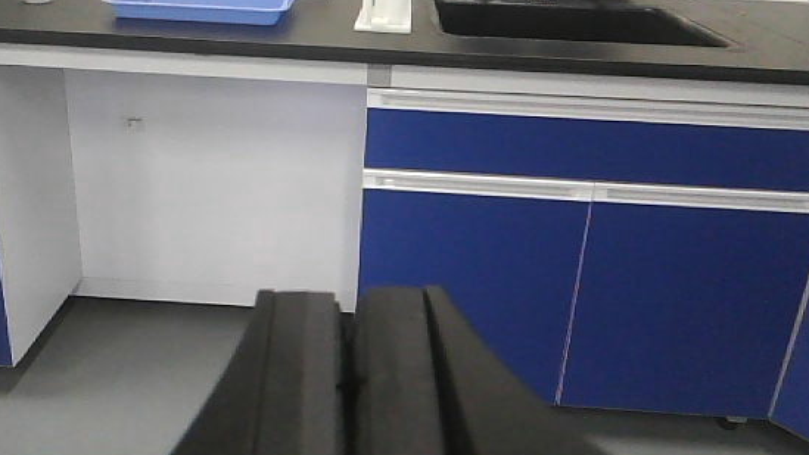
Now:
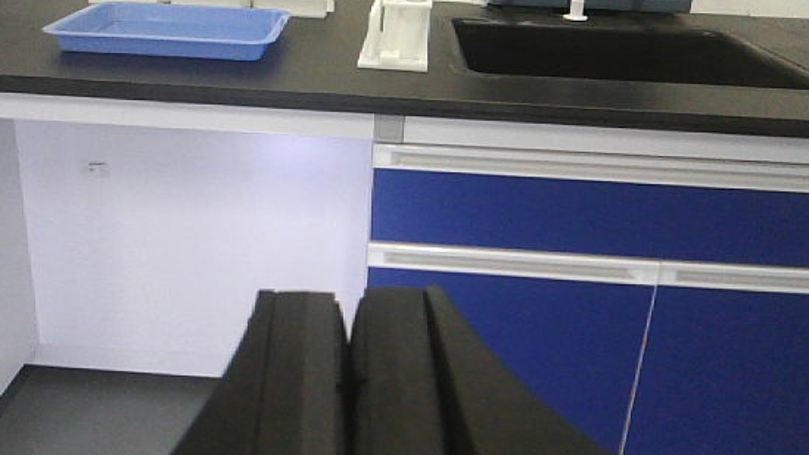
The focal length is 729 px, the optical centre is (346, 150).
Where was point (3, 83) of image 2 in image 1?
[76, 38]
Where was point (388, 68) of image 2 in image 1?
[378, 31]
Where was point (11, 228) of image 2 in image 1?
[61, 174]
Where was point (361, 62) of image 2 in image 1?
[357, 27]
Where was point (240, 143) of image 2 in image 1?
[256, 101]
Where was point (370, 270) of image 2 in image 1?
[365, 191]
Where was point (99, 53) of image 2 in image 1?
[146, 19]
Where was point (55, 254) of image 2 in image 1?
[96, 198]
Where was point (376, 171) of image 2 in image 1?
[369, 110]
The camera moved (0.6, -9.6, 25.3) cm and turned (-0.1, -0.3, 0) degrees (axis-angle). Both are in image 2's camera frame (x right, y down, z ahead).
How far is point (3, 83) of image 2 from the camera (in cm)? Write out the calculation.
Match in image 1: (76, 38)
Lens distortion: small
With the camera's turn undone = (76, 38) rotated by (0.1, 0.3, 0) degrees = (80, 37)
Parallax in x = 80 - 3 = 77 px
Pixels from centre = 80 - 346 = -266 px
Depth = (focal length * move right - pixels from centre * move ahead) / parallax = (729 * 0.6 - (-266) * 25.3) / 77 = (437.4 - (-6729.8)) / 77 = 7167.2 / 77 = 93.1 cm
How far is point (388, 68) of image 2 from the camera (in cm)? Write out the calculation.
Match in image 1: (378, 31)
Lens distortion: small
With the camera's turn undone = (378, 31) rotated by (0.1, 0.3, 0) degrees = (382, 30)
Parallax in y = 30 - 68 = -38 px
Pixels from centre = 30 - 150 = -120 px
Depth = (focal length * move down - pixels from centre * move ahead) / parallax = (729 * (-9.6) - (-120) * 25.3) / (-38) = (-6998.4 - (-3036)) / (-38) = -3962.4 / (-38) = 104.3 cm
